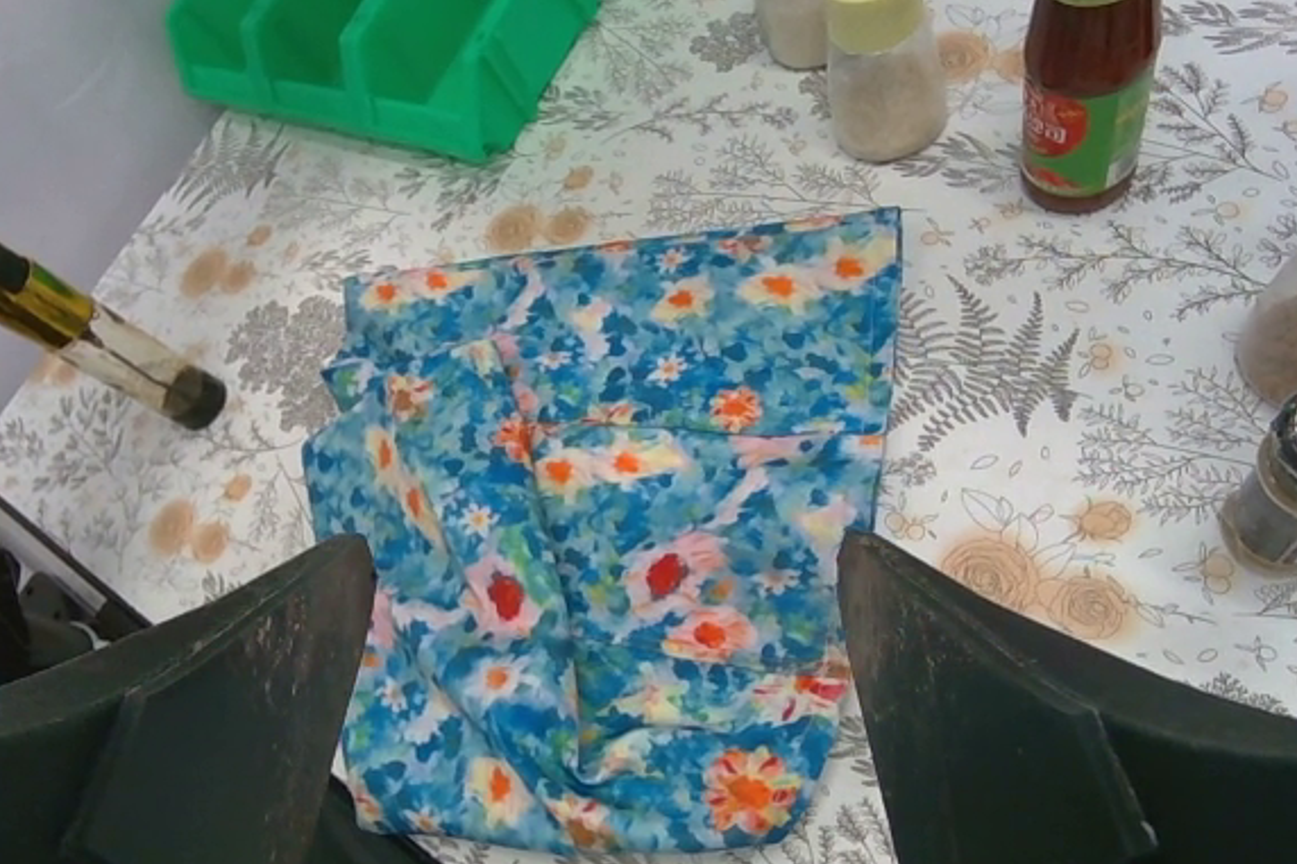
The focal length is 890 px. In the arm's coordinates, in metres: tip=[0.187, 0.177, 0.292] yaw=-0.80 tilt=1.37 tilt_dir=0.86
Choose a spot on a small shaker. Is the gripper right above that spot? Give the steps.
Small shaker: at (1277, 520)
Going straight down, the gripper lands at: (855, 767)
Error right in the picture: about 0.162 m
Error up in the picture: about 0.068 m
Picture right, in the arm's axes = (cos(yaw), sin(yaw)) = (cos(-0.80), sin(-0.80)) = (0.697, -0.717)
Picture up, in the arm's axes = (-sin(yaw), cos(yaw)) = (0.717, 0.697)
Move = error right * picture right + error up * picture up = 0.162 * (0.697, -0.717) + 0.068 * (0.717, 0.697) = (0.162, -0.069) m
Goal = tip + move = (0.187, 0.177) + (0.162, -0.069) = (0.349, 0.108) m
Length of the move = sqrt(0.162^2 + (-0.069)^2) = 0.176 m
Lined up (within 0.02 m)? 0.176 >= 0.02, so no
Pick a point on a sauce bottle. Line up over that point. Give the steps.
Sauce bottle: at (1091, 46)
Going straight down, the gripper lands at: (855, 767)
Error right in the picture: about 0.142 m
Error up in the picture: about 0.259 m
Picture right, in the arm's axes = (cos(yaw), sin(yaw)) = (cos(-0.80), sin(-0.80)) = (0.697, -0.717)
Picture up, in the arm's axes = (-sin(yaw), cos(yaw)) = (0.717, 0.697)
Move = error right * picture right + error up * picture up = 0.142 * (0.697, -0.717) + 0.259 * (0.717, 0.697) = (0.285, 0.079) m
Goal = tip + move = (0.187, 0.177) + (0.285, 0.079) = (0.472, 0.256) m
Length of the move = sqrt(0.285^2 + 0.079^2) = 0.296 m
Lined up already (within 0.02 m)? 0.296 >= 0.02, so no
